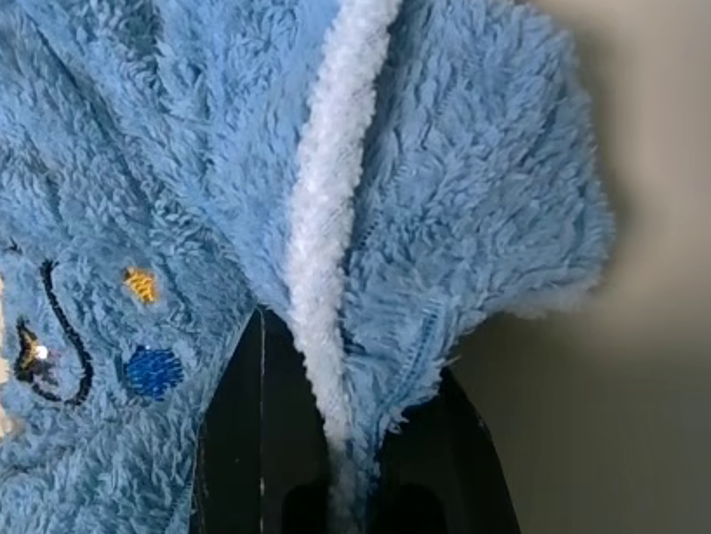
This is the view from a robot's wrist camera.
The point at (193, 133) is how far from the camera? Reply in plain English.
The point at (193, 133) has a depth from the camera of 11.1 centimetres.
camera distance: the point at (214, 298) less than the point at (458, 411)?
No
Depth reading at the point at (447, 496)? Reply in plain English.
By my estimate, the point at (447, 496) is 8.1 centimetres from the camera.
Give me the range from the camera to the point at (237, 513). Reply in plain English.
The point at (237, 513) is at a depth of 7.6 centimetres.
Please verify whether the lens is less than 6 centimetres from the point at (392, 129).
No
